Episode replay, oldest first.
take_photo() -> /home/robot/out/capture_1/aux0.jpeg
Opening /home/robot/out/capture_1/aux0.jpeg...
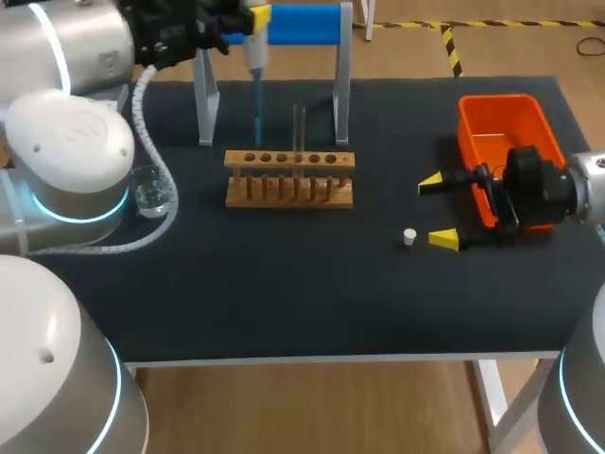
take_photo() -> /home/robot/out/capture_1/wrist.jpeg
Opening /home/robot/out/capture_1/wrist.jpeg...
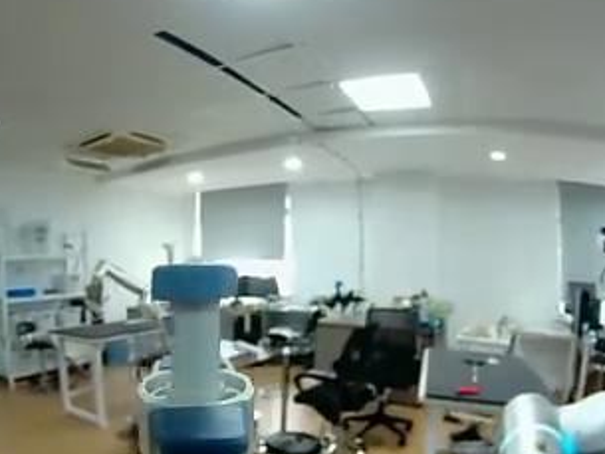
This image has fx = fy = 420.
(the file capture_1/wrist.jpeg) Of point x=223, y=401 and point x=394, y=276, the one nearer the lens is point x=223, y=401.
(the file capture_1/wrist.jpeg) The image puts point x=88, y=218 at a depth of 4.98m.
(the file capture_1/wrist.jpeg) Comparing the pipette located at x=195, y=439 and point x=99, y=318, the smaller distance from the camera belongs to the pipette located at x=195, y=439.
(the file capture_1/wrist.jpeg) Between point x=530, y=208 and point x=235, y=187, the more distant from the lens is point x=235, y=187.
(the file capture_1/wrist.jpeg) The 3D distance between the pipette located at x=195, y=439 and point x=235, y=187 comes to 6.26m.
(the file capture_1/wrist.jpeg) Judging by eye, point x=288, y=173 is 5.42m from the camera.
